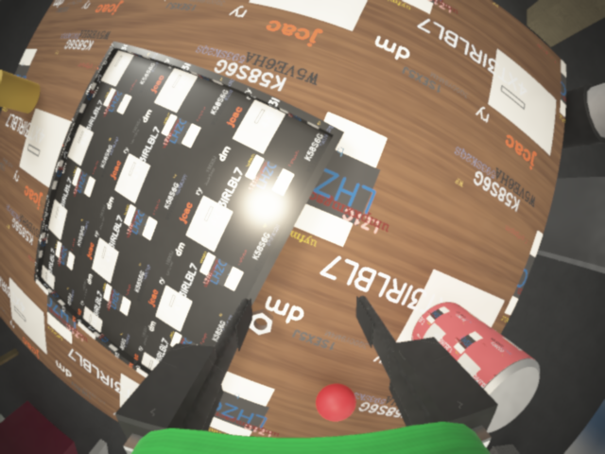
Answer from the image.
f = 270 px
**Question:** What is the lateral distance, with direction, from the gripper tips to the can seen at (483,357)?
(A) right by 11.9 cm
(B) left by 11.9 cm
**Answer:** A

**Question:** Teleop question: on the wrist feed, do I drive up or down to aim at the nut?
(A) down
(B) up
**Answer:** A

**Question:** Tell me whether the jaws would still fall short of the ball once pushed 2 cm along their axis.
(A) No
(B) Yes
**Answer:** B

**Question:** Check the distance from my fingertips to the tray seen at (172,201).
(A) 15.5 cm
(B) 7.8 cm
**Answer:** A

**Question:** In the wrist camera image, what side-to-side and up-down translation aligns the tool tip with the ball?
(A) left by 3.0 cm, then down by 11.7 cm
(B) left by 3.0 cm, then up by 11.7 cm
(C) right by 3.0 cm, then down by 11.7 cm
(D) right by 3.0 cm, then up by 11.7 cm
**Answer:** C

